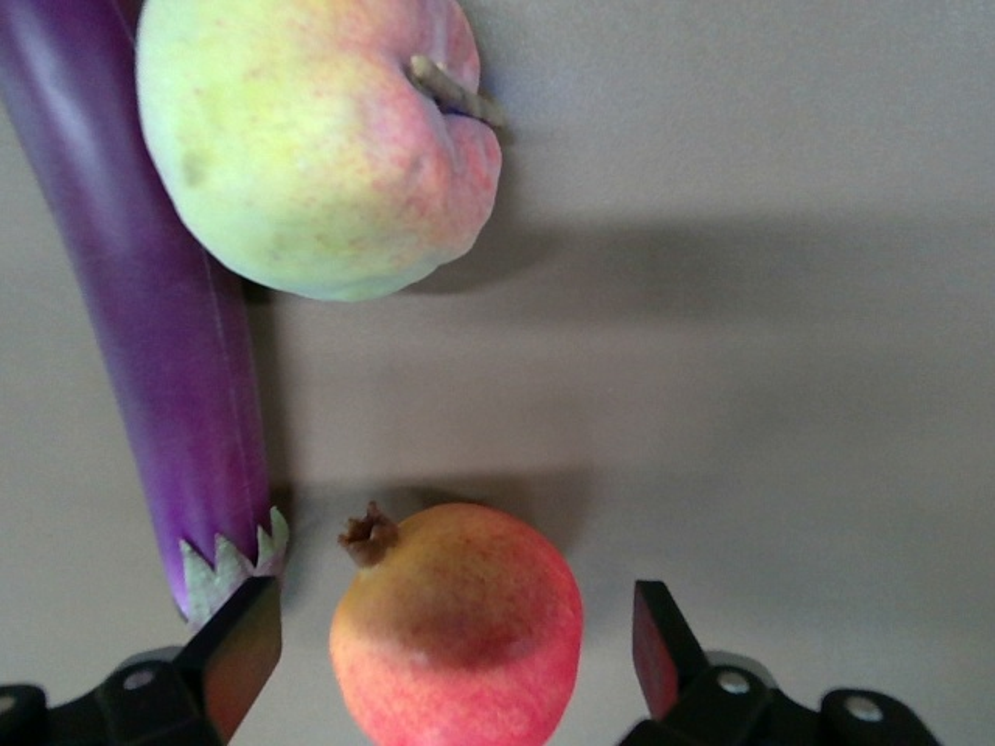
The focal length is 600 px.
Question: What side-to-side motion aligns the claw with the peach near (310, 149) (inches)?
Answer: Looks like 0.9 in left.

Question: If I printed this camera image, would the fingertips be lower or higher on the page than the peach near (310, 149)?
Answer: The fingertips are lower in the camera image.

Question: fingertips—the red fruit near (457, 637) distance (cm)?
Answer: 1.1 cm.

